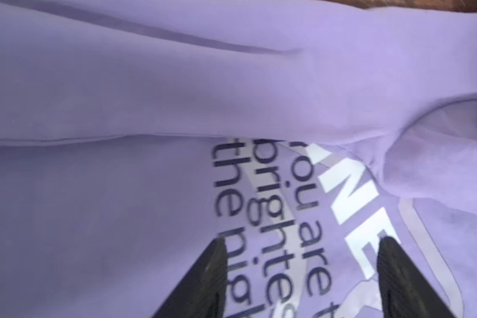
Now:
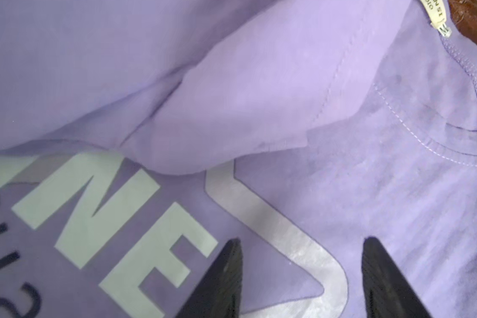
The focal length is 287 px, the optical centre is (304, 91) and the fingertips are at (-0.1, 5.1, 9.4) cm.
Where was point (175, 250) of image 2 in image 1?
[379, 236]
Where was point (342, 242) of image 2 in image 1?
[463, 278]
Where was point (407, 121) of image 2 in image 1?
out of view
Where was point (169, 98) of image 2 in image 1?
[396, 144]
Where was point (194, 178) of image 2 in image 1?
[394, 198]
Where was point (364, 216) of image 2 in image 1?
out of view
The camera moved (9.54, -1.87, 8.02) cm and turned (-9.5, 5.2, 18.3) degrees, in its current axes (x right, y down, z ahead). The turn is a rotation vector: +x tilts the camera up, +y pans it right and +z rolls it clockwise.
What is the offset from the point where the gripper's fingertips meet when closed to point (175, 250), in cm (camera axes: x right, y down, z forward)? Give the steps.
In image 1: (379, 236)
Lens distortion: small
With the camera's turn undone = (379, 236) rotated by (9.5, -5.2, -18.3) degrees = (379, 155)
Parallax in x = 379 - 175 = 204 px
Pixels from centre = 379 - 304 = 75 px
Depth = (focal length × move right - pixels from centre × move ahead) / parallax = (287 × 9.54 - 75 × 8.02) / 204 = (2737.98 - 601.5) / 204 = 2136.48 / 204 = 10.5 cm
Right of the camera ≈ -4.7 cm
Down from the camera ≈ 5.4 cm
Offset = (right, down, depth) - fingertips = (-4.7, 5.4, 10.5) - (-0.1, 5.1, 9.4) = (-4.6, 0.3, 1.1) cm
Would the fingertips close on that exact spot? maybe
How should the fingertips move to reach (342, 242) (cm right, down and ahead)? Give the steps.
In image 1: (463, 278)
Lens distortion: small
With the camera's turn undone = (463, 278) rotated by (9.5, -5.2, -18.3) degrees = (458, 163)
Parallax in x = 458 - 342 = 116 px
Pixels from centre = 458 - 304 = 154 px
Depth = (focal length × move right - pixels from centre × move ahead) / parallax = (287 × 9.54 - 154 × 8.02) / 116 = (2737.98 - 1235.08) / 116 = 1502.9 / 116 = 13.0 cm
Right of the camera ≈ 1.7 cm
Down from the camera ≈ 6.3 cm
Offset = (right, down, depth) - fingertips = (1.7, 6.3, 13.0) - (-0.1, 5.1, 9.4) = (1.8, 1.2, 3.6) cm
Would the fingertips close on that exact spot? no
